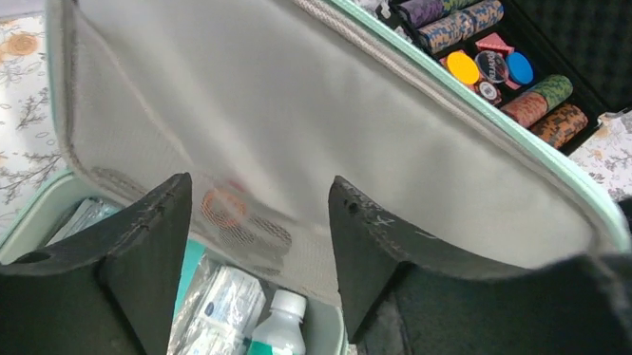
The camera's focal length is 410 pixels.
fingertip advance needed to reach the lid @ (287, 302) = 1.1 in
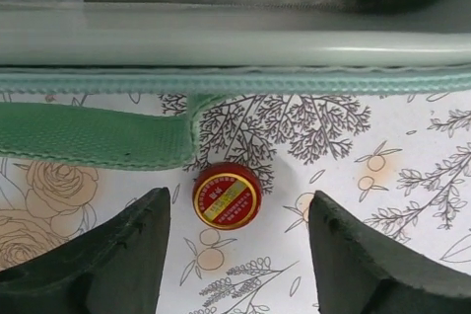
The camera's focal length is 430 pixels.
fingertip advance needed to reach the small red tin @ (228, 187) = 0.3 in
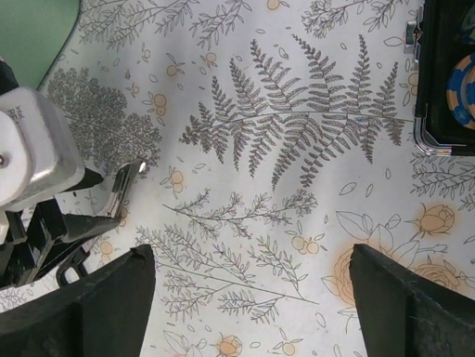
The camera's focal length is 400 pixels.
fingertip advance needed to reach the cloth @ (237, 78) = 6.5 in
